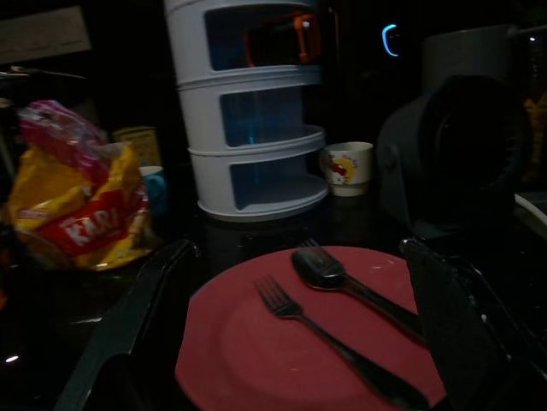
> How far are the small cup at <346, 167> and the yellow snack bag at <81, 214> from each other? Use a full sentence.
Going straight from the small cup at <346, 167> to the yellow snack bag at <81, 214> covers 396 mm.
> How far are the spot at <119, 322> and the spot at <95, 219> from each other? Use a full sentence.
Going straight from the spot at <119, 322> to the spot at <95, 219> covers 395 mm.
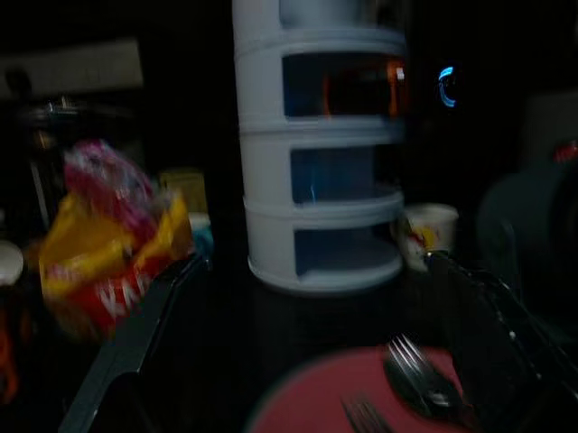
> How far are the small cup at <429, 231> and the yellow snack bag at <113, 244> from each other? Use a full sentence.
Going straight from the small cup at <429, 231> to the yellow snack bag at <113, 244> covers 406 mm.
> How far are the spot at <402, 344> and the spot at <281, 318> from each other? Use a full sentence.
Going straight from the spot at <402, 344> to the spot at <281, 318> covers 159 mm.
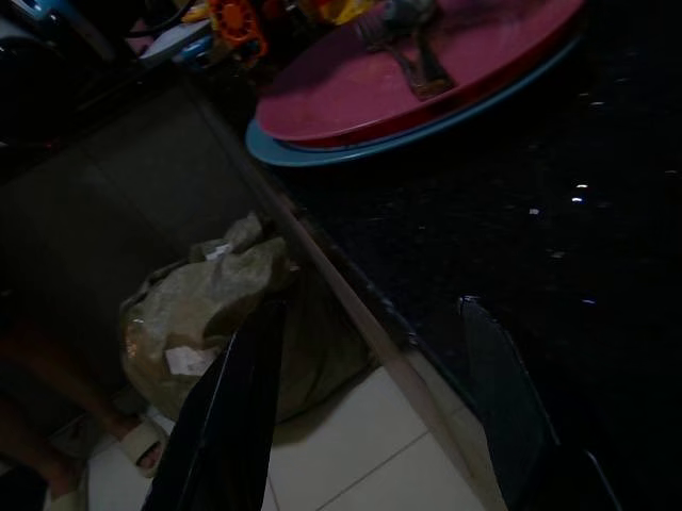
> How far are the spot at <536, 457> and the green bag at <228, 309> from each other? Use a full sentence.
Going straight from the spot at <536, 457> to the green bag at <228, 309> covers 839 mm.
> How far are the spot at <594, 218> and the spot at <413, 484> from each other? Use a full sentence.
Going straight from the spot at <594, 218> to the spot at <413, 484> covers 899 mm.
